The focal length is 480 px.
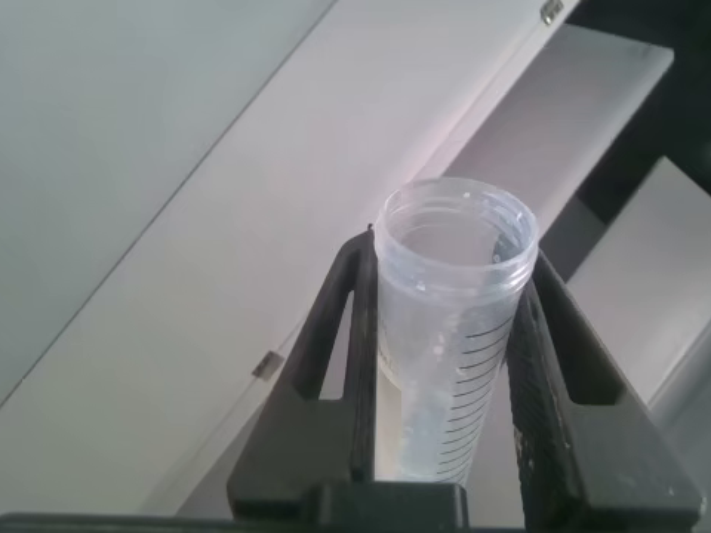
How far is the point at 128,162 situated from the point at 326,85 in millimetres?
384

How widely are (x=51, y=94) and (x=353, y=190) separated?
55.0cm

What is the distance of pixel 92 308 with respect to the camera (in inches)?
36.33

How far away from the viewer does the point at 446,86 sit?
2.496 feet

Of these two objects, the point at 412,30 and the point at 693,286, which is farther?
the point at 693,286

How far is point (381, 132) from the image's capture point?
0.79 metres

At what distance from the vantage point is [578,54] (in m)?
1.00

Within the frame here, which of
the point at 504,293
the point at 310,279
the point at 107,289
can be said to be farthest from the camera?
the point at 107,289

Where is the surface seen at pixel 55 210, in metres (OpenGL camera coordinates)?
(-0.526, 0.098, -0.892)

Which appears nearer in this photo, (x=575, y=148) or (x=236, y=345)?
(x=236, y=345)

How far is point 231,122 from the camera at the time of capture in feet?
3.08

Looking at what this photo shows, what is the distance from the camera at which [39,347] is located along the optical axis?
925 millimetres

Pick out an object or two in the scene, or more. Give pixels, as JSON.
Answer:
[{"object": "emptied-looking clear tube", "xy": [449, 320]}]

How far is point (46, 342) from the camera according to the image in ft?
3.04

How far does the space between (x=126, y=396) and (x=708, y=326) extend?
148.8 centimetres

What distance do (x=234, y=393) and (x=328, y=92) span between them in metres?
0.54

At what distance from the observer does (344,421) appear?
0.07 metres

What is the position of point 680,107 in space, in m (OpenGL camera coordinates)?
(1.581, 0.776, -2.197)
